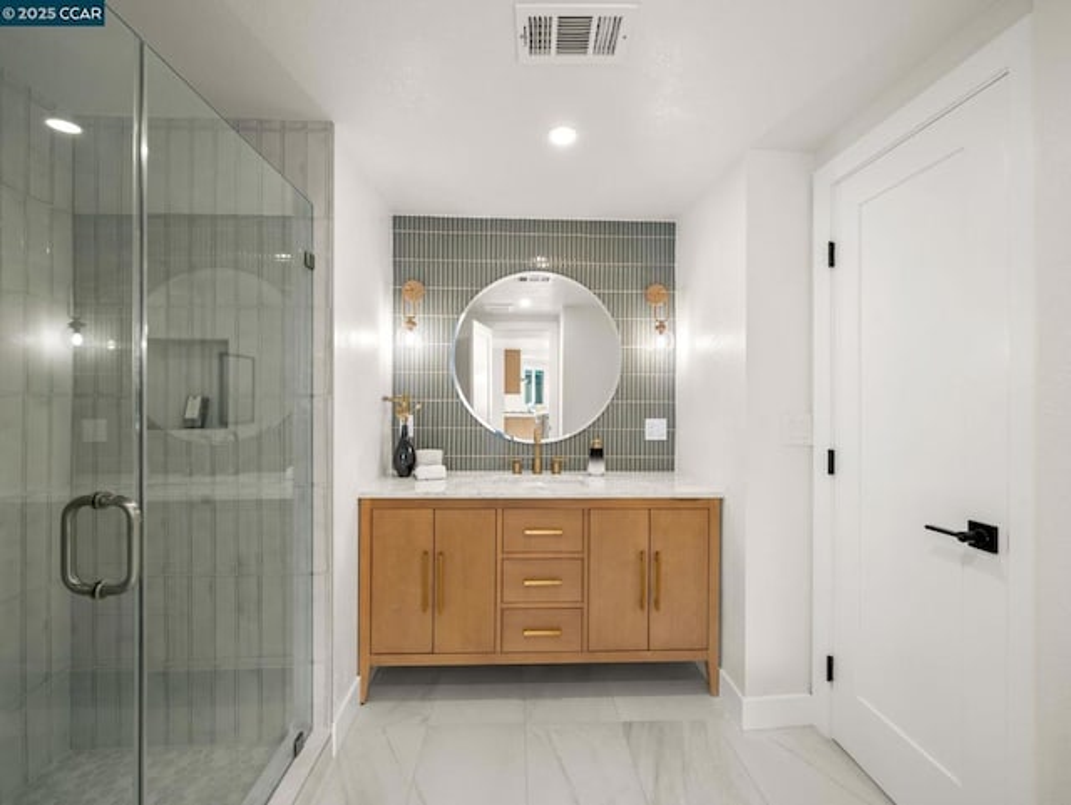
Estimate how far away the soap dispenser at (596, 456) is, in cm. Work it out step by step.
Edges: (596, 436), (596, 475)
True size: about 20.4 cm
Size in pixels = 475 - 436 = 39 px
Focal length: about 590 px
Distance from the camera = focal length * true size / size in pixels = 590 * 20.4 / 39 = 308.6 cm
